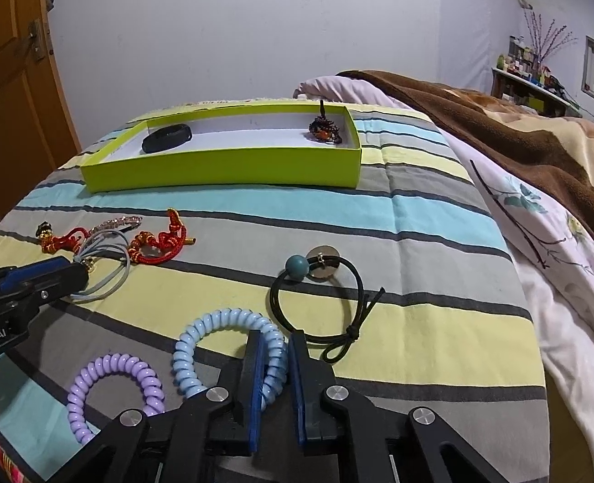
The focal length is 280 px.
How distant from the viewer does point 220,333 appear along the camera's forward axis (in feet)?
0.418

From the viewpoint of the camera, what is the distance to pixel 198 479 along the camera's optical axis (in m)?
0.040

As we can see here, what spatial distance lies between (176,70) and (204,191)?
1.216m

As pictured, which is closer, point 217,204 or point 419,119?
point 217,204

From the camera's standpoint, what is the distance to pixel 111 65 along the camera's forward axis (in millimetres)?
894

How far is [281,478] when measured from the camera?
0.076 meters

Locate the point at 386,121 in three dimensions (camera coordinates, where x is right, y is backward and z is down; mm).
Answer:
(129, -361, -172)

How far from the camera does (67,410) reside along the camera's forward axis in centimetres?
8.3

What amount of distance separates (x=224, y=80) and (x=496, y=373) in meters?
1.421

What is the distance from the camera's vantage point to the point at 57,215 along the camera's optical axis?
22.1 centimetres

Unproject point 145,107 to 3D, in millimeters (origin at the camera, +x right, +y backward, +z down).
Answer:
(-705, -1100, -666)

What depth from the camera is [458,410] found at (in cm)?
9.2

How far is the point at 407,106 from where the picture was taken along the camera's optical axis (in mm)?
529

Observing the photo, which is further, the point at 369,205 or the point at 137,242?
the point at 369,205

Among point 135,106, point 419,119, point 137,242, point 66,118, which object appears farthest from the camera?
point 135,106

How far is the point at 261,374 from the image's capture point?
0.091 meters

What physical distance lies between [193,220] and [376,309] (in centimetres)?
14.0

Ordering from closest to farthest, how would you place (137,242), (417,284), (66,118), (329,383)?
(329,383) < (417,284) < (137,242) < (66,118)

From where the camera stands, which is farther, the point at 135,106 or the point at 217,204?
the point at 135,106

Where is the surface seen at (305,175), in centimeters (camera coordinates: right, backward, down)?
(0.7, -22.0, -5.2)

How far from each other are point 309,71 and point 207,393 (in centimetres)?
150.8

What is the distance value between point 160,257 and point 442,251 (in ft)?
0.596

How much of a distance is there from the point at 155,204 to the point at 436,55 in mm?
1942
